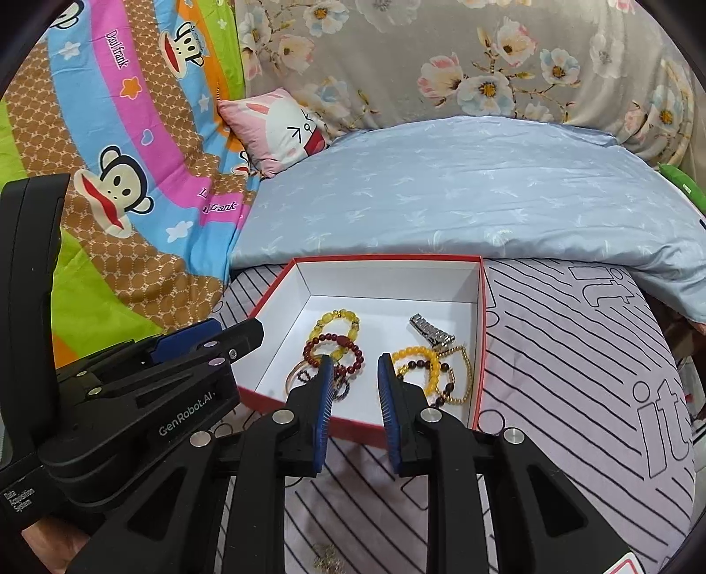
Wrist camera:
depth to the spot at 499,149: 59.1 cm
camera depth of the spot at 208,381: 8.6 cm
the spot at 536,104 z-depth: 65.7 cm
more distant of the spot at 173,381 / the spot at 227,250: The spot at 227,250
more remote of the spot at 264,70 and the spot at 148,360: The spot at 264,70
